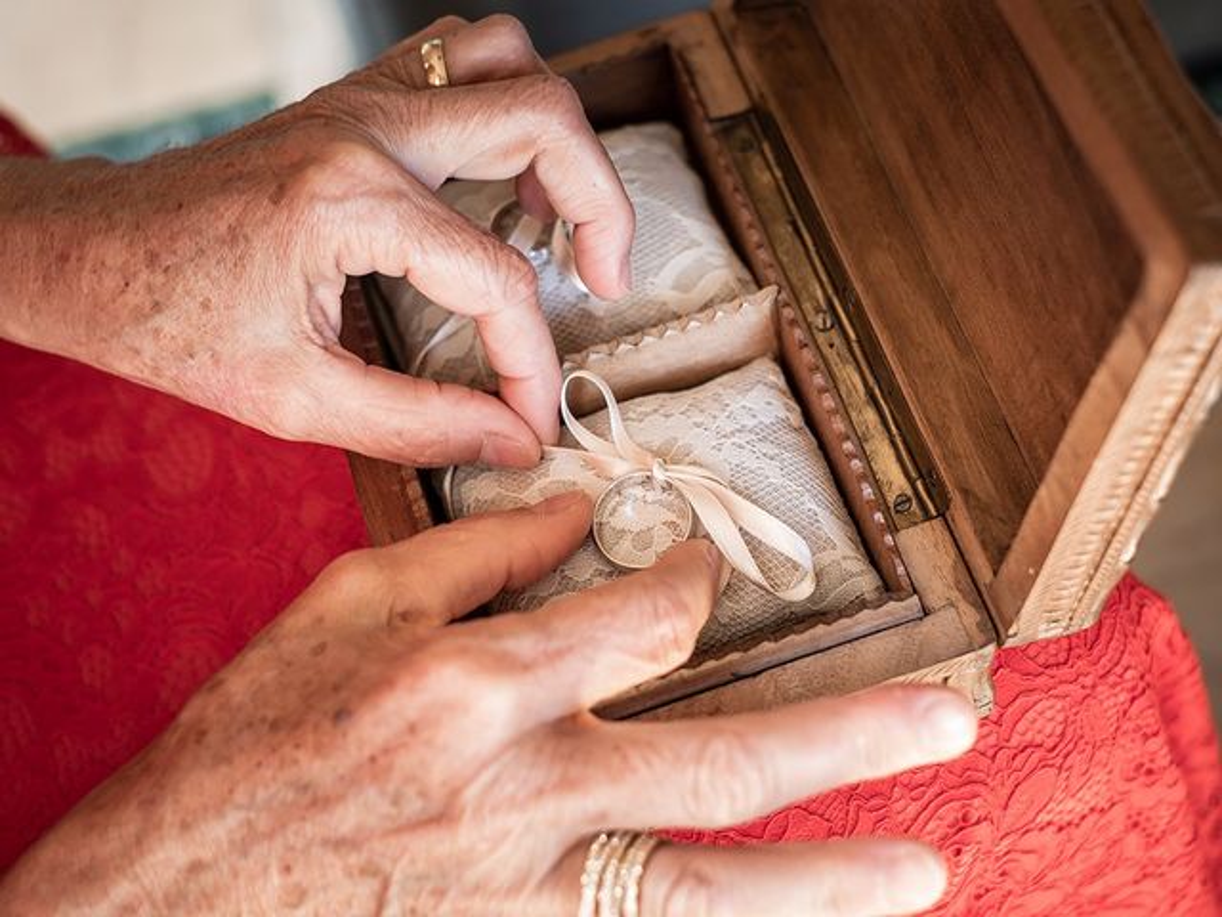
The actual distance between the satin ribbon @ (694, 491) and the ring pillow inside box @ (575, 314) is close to 60 mm.
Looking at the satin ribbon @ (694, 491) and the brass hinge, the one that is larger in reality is the brass hinge.
